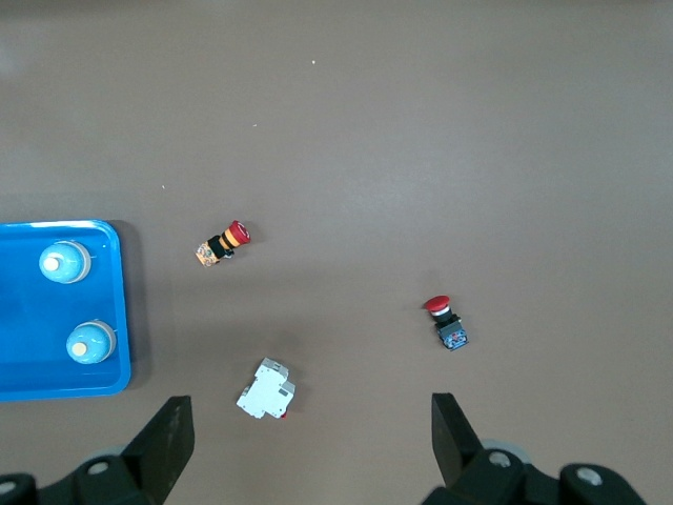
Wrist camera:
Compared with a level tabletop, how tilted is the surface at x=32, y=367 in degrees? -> 3
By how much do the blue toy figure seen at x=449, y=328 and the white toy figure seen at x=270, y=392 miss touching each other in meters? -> 0.228
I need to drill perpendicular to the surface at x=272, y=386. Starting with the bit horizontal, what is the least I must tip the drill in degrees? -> 87
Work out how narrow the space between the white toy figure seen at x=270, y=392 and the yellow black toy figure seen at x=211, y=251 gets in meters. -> 0.161
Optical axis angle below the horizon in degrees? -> 86
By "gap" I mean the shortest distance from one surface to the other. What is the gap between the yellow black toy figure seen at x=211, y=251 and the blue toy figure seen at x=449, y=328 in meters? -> 0.281
